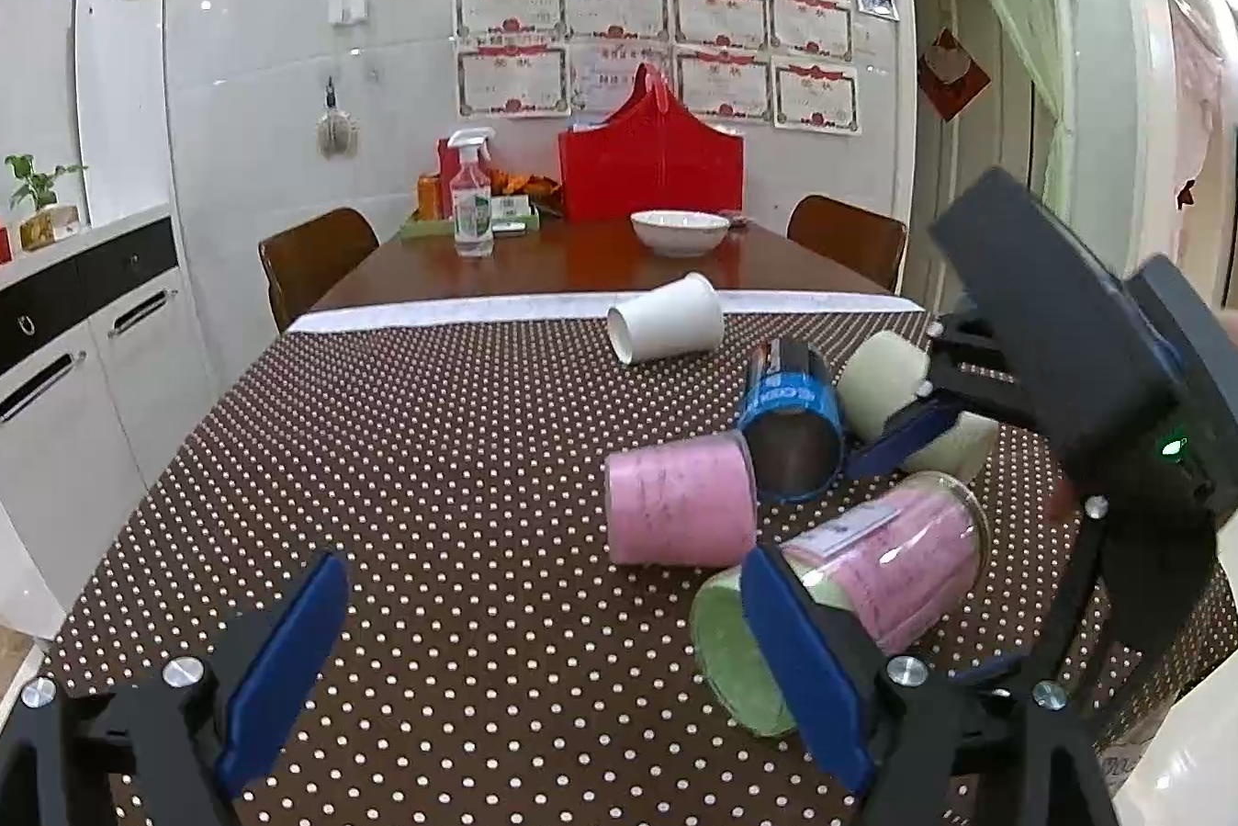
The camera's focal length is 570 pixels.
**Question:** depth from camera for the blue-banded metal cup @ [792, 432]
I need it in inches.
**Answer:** Approximately 12.0 in.

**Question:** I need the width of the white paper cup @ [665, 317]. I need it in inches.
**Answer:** Around 2.5 in across.

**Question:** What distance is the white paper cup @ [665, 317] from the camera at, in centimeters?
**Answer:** 47.7 cm.

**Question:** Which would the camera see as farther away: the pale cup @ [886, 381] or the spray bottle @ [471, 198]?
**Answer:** I think the spray bottle.

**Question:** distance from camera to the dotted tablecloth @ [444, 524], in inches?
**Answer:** The depth is 12.3 in.

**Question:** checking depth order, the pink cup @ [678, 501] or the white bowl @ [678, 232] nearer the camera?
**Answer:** Looks like the pink cup.

